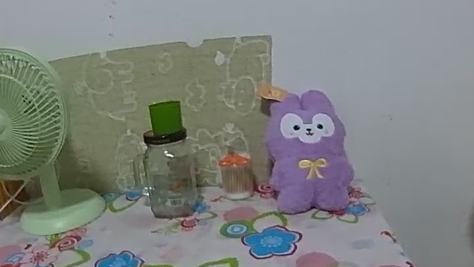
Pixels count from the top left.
Using pixel coordinates with the origin at the top-left corner, does the purple plush at pixel (310,175) have a larger x value than the green fan at pixel (9,117)?
=> Yes.
Moving the center of a region of interest from the purple plush at pixel (310,175) over to the green fan at pixel (9,117), is the horizontal move to the right or left?
=> Left.
